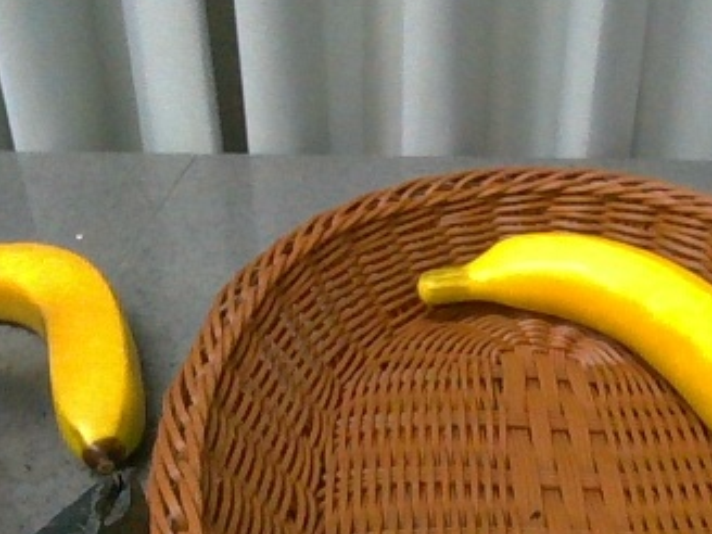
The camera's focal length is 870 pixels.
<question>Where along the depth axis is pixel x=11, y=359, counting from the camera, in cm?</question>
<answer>40.4 cm</answer>
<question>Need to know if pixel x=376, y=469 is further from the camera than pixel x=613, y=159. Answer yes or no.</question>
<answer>no</answer>
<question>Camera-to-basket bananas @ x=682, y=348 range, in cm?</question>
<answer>32.5 cm</answer>
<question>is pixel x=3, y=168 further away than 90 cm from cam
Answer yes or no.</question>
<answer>no</answer>
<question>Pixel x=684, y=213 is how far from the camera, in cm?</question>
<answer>38.0 cm</answer>
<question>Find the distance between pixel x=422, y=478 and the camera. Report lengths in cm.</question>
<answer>30.6 cm</answer>
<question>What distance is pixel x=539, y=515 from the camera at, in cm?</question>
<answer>28.9 cm</answer>
